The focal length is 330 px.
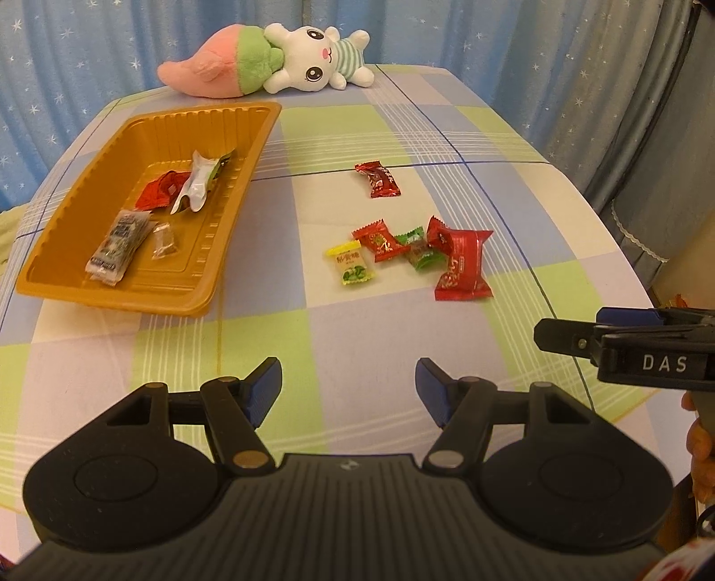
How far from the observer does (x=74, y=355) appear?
0.718ft

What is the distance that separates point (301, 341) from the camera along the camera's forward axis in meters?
0.247

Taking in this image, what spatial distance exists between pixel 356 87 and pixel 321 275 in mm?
418

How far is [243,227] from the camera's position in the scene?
31.3 centimetres

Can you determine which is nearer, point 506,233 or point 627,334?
point 627,334

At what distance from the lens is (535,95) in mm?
722

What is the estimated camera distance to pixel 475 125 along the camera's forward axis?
463 mm

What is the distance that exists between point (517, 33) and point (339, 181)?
0.790 m

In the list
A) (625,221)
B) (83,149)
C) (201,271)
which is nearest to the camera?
(201,271)

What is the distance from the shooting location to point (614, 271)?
0.991ft

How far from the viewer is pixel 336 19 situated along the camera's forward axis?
590 mm

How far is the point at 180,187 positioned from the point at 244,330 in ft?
0.649

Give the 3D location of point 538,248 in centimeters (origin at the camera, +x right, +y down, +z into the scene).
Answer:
(20.2, -3.7, 31.5)

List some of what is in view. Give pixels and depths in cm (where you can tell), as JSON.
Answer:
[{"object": "big red packet", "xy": [462, 263], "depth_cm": 26.0}, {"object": "yellow candy", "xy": [352, 263], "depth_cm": 27.7}, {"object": "blue starred curtain", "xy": [90, 52]}, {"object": "small red candy", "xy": [378, 241], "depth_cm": 28.5}, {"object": "green candy", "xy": [418, 254], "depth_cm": 28.3}, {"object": "orange tray", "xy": [52, 250]}]

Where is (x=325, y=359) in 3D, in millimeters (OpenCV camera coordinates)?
(-17, 56, 239)

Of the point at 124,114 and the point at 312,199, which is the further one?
the point at 124,114

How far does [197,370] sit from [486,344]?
0.226 m

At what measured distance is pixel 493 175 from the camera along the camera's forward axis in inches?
15.10
